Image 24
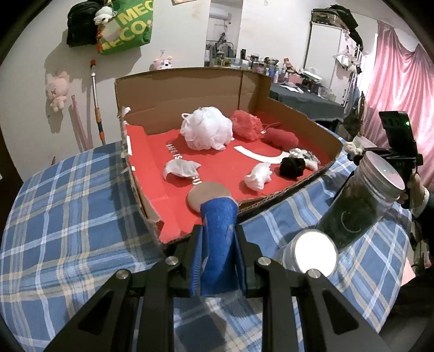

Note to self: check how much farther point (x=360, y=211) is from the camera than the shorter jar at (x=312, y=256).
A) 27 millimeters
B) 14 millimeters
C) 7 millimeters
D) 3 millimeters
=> A) 27 millimeters
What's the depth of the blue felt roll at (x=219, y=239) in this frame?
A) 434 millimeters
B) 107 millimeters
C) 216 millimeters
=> B) 107 millimeters
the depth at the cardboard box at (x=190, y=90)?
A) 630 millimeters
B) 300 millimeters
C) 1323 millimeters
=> B) 300 millimeters
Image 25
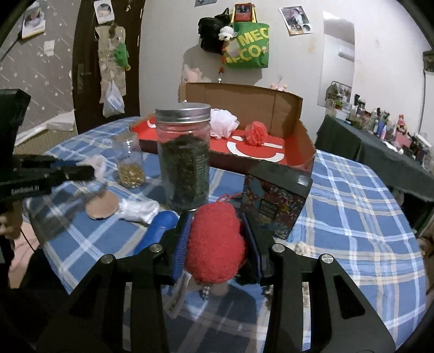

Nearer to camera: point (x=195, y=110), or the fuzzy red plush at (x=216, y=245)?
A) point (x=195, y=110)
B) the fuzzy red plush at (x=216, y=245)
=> B) the fuzzy red plush at (x=216, y=245)
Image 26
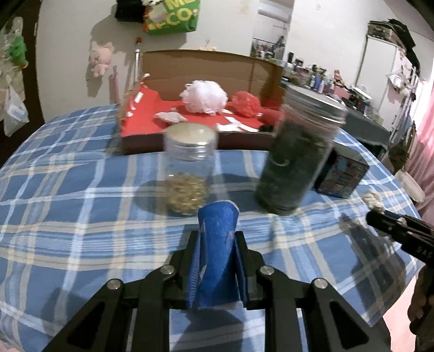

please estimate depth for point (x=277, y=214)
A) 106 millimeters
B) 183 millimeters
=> B) 183 millimeters
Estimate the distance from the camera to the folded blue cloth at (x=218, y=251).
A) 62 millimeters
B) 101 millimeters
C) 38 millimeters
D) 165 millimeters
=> B) 101 millimeters
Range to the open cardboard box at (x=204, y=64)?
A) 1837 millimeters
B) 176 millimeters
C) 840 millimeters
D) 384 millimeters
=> D) 384 millimeters
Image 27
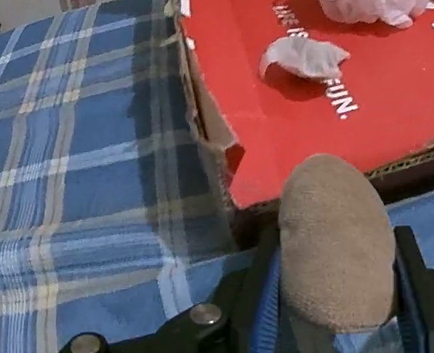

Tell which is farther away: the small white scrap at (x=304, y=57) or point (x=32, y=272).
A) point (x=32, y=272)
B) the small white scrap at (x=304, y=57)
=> B) the small white scrap at (x=304, y=57)
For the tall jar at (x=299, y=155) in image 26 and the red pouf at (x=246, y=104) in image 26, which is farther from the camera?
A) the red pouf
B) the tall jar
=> A) the red pouf
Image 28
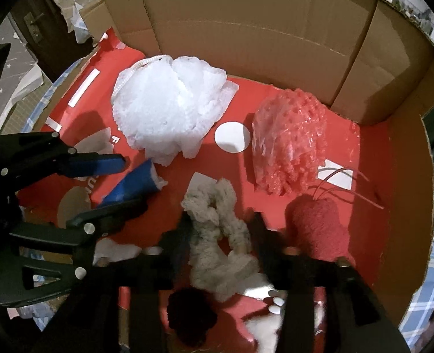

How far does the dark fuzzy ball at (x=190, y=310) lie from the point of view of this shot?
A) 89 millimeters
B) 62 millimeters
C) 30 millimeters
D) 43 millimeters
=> A) 89 millimeters
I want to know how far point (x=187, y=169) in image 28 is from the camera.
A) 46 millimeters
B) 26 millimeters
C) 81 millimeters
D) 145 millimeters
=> D) 145 millimeters
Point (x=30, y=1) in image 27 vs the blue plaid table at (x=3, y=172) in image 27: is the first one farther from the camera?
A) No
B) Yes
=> B) Yes
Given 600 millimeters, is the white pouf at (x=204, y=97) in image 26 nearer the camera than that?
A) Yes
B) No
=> A) Yes
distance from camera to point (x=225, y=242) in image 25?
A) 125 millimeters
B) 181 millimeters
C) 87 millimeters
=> C) 87 millimeters
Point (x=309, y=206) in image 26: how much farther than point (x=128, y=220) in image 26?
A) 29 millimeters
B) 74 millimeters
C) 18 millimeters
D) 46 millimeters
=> D) 46 millimeters
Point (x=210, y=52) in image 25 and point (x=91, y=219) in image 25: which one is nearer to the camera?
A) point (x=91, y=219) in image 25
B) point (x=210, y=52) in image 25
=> A) point (x=91, y=219) in image 25
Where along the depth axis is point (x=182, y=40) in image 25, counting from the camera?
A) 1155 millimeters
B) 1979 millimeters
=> A) 1155 millimeters
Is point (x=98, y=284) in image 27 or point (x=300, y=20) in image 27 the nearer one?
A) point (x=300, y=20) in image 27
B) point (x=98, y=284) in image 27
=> B) point (x=98, y=284) in image 27
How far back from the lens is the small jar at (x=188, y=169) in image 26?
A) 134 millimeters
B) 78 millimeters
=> A) 134 millimeters
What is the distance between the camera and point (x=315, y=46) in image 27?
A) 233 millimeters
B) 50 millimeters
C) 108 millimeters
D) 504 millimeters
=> A) 233 millimeters
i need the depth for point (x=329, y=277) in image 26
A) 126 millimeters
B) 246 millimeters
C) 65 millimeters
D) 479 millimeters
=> A) 126 millimeters
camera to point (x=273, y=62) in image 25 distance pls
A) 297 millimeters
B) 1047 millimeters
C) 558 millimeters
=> B) 1047 millimeters
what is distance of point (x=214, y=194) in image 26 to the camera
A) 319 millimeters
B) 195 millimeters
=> B) 195 millimeters
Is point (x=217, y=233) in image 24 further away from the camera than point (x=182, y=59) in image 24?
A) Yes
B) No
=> B) No
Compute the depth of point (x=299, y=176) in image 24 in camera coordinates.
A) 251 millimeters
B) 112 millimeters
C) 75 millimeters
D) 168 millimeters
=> A) 251 millimeters
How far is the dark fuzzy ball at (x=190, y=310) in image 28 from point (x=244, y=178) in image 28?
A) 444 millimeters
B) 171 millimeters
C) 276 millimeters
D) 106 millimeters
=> D) 106 millimeters
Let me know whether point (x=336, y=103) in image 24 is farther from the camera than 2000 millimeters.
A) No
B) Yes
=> A) No
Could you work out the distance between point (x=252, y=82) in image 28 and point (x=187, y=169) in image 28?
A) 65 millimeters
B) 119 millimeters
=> B) 119 millimeters
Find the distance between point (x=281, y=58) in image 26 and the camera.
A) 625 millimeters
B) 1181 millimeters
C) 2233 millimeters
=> B) 1181 millimeters
